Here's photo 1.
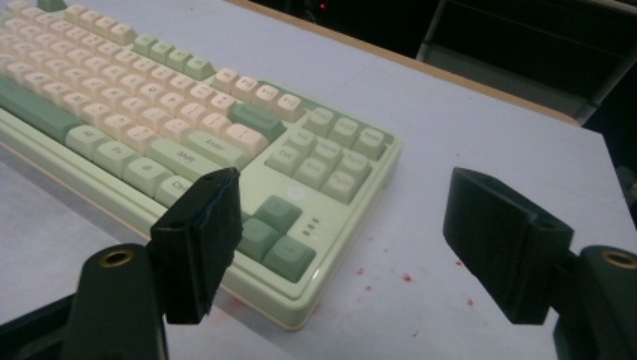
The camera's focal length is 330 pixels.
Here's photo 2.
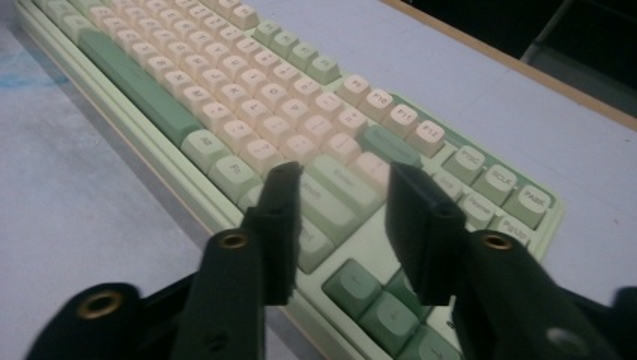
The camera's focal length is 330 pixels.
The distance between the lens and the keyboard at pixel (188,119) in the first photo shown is 8.5 inches.
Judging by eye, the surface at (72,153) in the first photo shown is 7.2 inches from the camera.
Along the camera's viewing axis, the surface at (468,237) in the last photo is 3.0 inches out.
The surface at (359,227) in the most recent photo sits 6.1 inches from the camera.
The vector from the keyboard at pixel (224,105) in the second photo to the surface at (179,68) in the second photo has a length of 1.9 inches.
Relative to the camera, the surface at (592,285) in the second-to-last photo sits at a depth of 2.3 inches.
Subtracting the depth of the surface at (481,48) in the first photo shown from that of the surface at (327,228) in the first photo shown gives -51.4 inches.
